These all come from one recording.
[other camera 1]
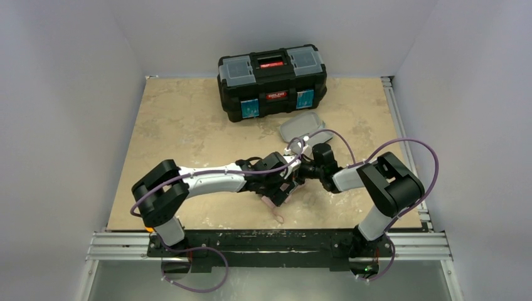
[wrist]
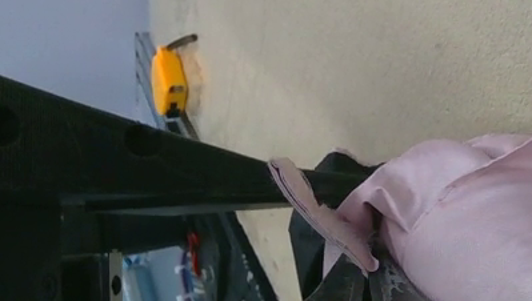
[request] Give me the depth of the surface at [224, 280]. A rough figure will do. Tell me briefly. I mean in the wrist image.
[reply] The surface at [224, 280] sits about 18 inches away.
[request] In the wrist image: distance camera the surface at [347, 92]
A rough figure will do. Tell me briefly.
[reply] Looks like 9 inches.
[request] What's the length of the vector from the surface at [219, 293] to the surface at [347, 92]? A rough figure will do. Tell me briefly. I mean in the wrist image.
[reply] The distance is about 11 inches.
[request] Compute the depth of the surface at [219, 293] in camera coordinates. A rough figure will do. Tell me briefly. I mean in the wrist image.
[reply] I'd say 18 inches.
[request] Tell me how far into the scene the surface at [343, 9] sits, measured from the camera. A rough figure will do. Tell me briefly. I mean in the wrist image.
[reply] About 9 inches from the camera.
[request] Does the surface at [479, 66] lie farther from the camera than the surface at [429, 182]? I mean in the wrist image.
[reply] yes
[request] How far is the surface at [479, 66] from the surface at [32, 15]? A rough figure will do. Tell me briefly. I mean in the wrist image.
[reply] I get 25 inches.
